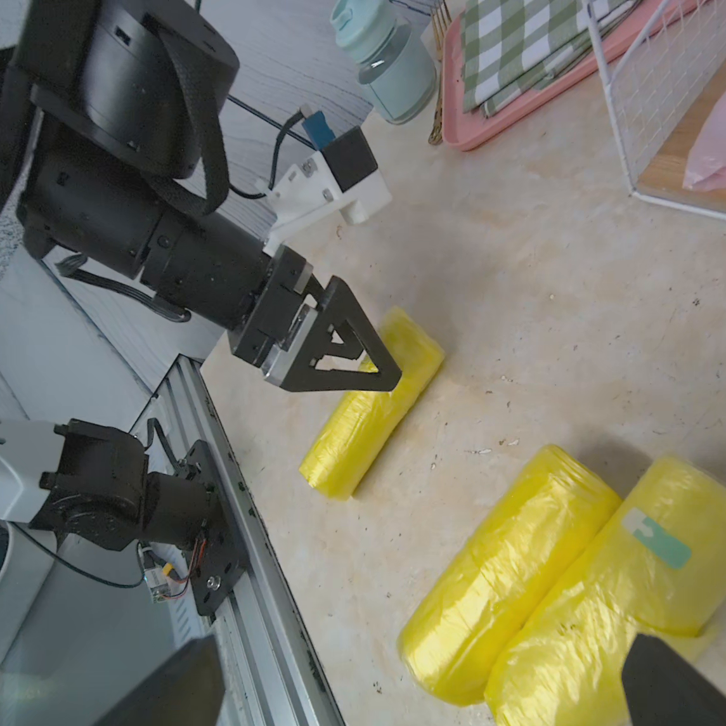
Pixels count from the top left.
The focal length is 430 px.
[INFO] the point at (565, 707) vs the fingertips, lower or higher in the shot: lower
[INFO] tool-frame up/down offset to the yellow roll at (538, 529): down 5.6 cm
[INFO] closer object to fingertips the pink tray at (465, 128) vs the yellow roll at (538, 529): the yellow roll
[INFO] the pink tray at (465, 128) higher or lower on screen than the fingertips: higher
